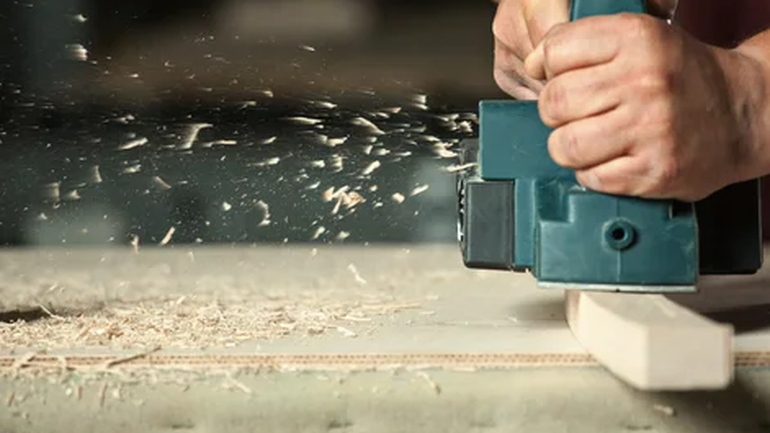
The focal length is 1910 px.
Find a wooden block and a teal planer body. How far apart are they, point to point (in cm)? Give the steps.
Wooden block: pixel (651, 340), depth ≈ 78.3 cm
Teal planer body: pixel (579, 216), depth ≈ 92.4 cm
Gap across the image ≈ 5.0 cm
Depth gap = 92.4 − 78.3 = 14.1 cm
Distance = √(gap across the image² + depth gap²) = √(5.0² + 14.1²) = 15.0 cm
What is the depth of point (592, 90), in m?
0.899
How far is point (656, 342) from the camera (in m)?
0.783
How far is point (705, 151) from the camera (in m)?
0.896
